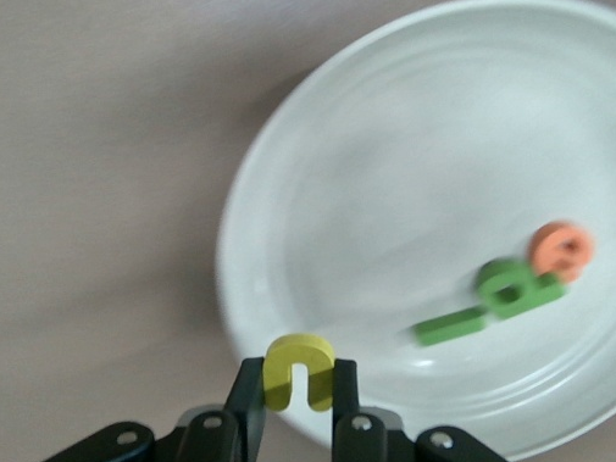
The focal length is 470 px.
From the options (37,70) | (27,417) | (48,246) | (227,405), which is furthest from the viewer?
(27,417)

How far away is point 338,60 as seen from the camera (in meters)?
0.148

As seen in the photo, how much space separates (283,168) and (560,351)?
0.154m

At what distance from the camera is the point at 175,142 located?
0.183 metres

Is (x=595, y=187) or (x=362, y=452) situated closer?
(x=362, y=452)

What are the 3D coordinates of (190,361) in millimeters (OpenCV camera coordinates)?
(-53, 60, 220)

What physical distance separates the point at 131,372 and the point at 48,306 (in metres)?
0.046

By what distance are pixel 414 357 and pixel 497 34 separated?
0.140 metres

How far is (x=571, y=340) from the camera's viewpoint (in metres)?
0.212

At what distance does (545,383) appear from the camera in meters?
0.217

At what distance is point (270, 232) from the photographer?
185 millimetres

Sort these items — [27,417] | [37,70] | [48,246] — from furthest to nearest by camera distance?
1. [27,417]
2. [48,246]
3. [37,70]

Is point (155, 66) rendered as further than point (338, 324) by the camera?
No

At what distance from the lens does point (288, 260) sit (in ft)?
0.638

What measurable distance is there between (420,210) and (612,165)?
8.0 cm

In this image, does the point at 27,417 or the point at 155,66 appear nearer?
the point at 155,66

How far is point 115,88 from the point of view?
0.574 ft

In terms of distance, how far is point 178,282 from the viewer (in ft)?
0.672

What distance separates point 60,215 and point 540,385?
0.735 ft

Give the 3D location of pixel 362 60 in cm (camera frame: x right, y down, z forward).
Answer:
(1.8, -5.7, 15.6)

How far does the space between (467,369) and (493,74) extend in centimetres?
13.2

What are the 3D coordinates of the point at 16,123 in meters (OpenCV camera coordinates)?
(-0.109, -0.040, 0.179)

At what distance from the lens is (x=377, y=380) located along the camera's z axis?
21.9 cm
